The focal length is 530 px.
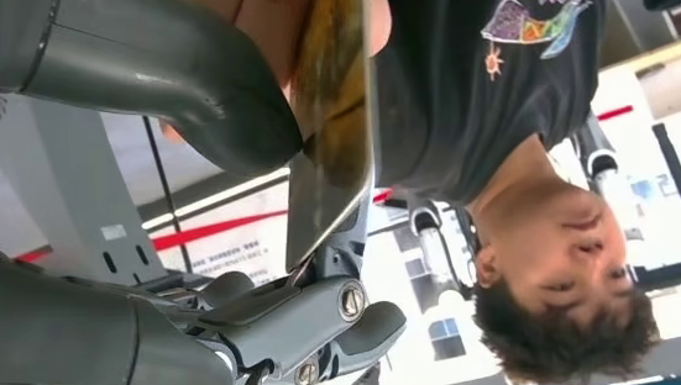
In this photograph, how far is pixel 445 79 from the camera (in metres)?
0.613

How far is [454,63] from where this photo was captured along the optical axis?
61.1 centimetres

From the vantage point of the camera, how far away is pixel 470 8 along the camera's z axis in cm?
60.3

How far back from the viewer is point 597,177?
1667 millimetres

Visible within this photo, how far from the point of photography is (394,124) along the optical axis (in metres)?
0.609

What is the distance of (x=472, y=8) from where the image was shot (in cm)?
60.3
